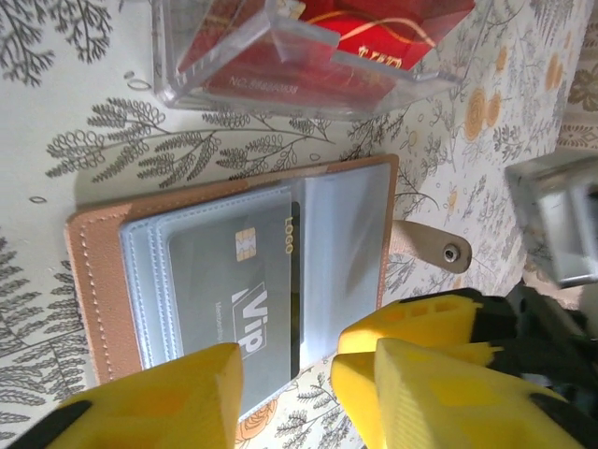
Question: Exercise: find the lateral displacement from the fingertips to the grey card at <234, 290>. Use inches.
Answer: Left 1.0 in.

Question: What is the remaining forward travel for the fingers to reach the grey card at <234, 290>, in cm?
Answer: ~3.7 cm.

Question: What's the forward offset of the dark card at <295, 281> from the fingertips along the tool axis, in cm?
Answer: ~5.9 cm.

